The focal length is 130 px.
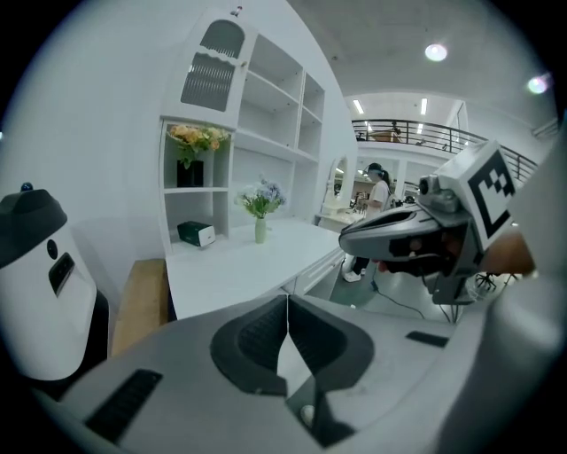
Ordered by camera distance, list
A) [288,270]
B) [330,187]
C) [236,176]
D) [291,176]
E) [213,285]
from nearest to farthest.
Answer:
[213,285]
[288,270]
[236,176]
[291,176]
[330,187]

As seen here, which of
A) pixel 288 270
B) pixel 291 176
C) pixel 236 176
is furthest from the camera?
pixel 291 176

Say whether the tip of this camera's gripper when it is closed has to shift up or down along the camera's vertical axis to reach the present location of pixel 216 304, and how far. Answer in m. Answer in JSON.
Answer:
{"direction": "down", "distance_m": 0.140}

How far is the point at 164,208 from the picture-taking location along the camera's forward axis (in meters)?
0.39

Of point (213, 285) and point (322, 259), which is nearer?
point (213, 285)

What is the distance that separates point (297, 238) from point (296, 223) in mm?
338

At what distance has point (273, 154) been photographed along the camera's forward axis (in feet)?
2.92

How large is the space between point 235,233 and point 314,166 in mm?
786

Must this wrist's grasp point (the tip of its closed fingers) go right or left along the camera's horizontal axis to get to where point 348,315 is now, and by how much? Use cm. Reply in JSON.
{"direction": "right", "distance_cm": 3.0}

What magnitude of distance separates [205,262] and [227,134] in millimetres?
515

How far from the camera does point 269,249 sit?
60.7cm

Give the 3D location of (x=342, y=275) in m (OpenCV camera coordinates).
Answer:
(0.803, 0.661, 1.735)

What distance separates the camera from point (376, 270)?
75.87 inches

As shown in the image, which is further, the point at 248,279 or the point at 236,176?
the point at 236,176

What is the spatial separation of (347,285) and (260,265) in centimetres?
152.9

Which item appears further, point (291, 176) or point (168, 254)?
point (291, 176)

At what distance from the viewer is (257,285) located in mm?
379

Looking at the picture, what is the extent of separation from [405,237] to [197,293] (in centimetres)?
44.6

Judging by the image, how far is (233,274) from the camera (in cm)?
41.1

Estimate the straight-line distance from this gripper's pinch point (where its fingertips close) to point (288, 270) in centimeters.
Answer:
37.8

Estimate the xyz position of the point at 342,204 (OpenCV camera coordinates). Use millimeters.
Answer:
(874, -367, 1930)

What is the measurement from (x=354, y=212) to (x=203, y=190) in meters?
2.16

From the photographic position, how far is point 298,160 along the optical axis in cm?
97.9

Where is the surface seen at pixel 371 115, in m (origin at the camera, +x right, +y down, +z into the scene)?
(2.799, -3.658, 3.095)

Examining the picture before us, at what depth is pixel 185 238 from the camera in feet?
1.72

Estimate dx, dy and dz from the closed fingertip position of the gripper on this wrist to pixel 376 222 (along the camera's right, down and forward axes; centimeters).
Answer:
(10.4, -6.1, 3.6)
